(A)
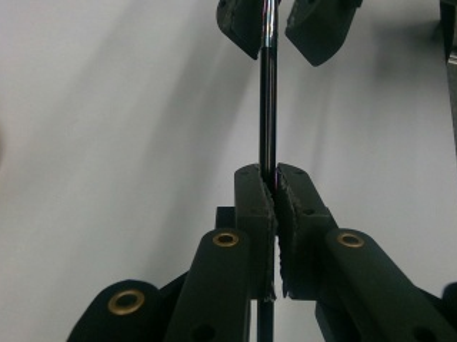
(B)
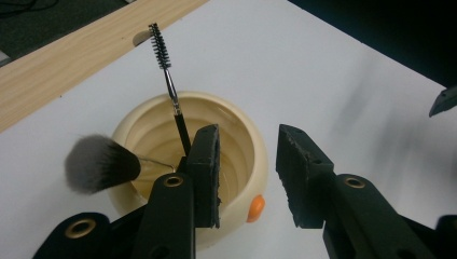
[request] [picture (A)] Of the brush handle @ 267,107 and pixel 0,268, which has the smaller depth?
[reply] The brush handle @ 267,107.
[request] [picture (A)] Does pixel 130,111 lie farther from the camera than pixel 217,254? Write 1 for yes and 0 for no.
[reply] 1
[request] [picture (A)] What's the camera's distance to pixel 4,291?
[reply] ~16.1cm.
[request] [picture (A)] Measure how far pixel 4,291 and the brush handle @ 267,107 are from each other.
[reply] ~16.3cm.
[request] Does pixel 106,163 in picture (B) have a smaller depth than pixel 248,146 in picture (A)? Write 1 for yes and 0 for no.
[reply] 1
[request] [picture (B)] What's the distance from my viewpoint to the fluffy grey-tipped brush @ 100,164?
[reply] ~9.4cm.
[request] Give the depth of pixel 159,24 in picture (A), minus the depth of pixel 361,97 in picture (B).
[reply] -8.8cm.
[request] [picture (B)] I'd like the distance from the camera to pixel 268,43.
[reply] ~36.3cm.
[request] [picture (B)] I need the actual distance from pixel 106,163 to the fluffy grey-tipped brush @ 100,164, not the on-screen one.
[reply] ~0.2cm.
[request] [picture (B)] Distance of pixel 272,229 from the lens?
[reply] ~22.3cm.
